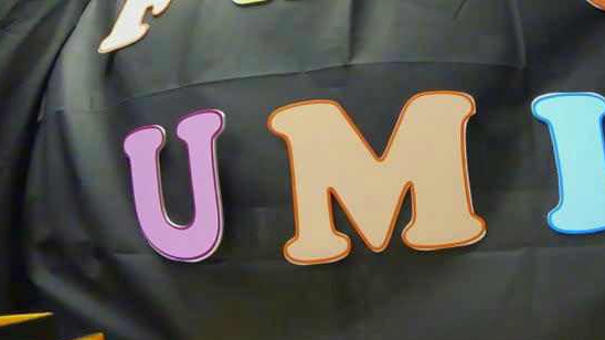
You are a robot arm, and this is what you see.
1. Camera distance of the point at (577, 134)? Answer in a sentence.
From the lens, the point at (577, 134) is about 503 mm away.
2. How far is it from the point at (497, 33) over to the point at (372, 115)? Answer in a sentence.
Measured point to point, the point at (497, 33) and the point at (372, 115) are 315 mm apart.
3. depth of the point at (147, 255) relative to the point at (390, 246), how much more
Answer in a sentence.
The point at (147, 255) is farther from the camera than the point at (390, 246) by 102 mm.
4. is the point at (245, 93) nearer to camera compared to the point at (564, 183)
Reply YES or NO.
NO
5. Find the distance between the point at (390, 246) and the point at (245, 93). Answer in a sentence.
distance from the point at (390, 246) to the point at (245, 93) is roughly 413 mm
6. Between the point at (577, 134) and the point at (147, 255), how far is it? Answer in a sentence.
The point at (147, 255) and the point at (577, 134) sit about 888 mm from each other.
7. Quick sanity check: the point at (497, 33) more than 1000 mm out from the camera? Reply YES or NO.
NO
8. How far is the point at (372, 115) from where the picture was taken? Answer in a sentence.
The depth of the point at (372, 115) is 600 mm.
